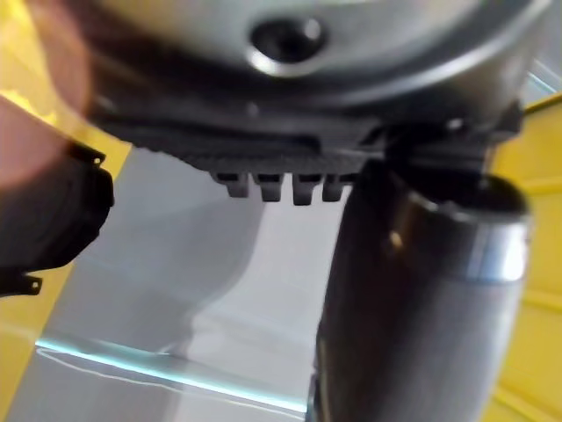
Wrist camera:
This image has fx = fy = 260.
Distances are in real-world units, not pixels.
### Work out how far the spot at pixel (x=315, y=380) is from the spot at pixel (x=339, y=393).
~1.9 cm

### Quick one: depth of the spot at pixel (x=234, y=145)?
~5.8 cm

### Give me the range from the camera to the spot at pixel (x=487, y=108).
~4.8 cm

### Along the viewing direction, how far away is the spot at pixel (x=508, y=236)?
~4.3 cm

### Is the spot at pixel (x=320, y=357) set back farther from the camera than the spot at pixel (x=426, y=40)?
yes

